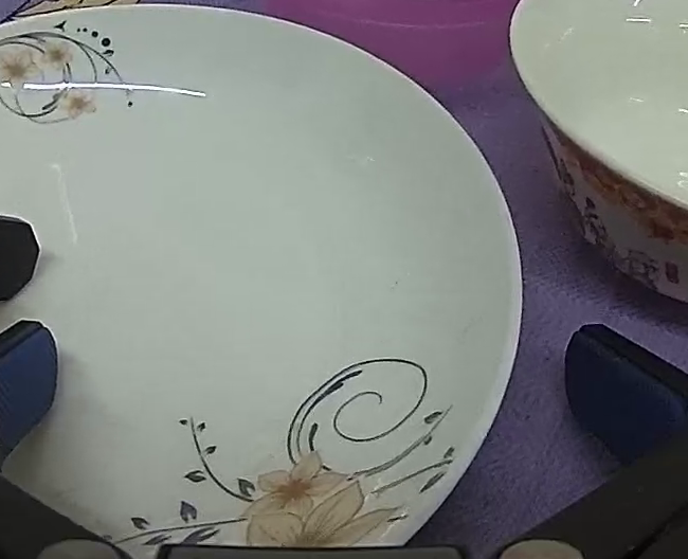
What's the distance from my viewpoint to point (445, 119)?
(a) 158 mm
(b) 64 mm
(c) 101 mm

(a) 158 mm

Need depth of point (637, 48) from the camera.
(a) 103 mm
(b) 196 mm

(b) 196 mm

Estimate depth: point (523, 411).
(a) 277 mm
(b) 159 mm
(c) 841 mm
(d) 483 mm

(b) 159 mm

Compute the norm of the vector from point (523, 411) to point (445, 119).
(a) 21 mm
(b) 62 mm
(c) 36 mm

(b) 62 mm

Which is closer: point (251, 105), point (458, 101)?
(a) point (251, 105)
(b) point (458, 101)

(a) point (251, 105)

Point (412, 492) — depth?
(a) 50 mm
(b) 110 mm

(b) 110 mm

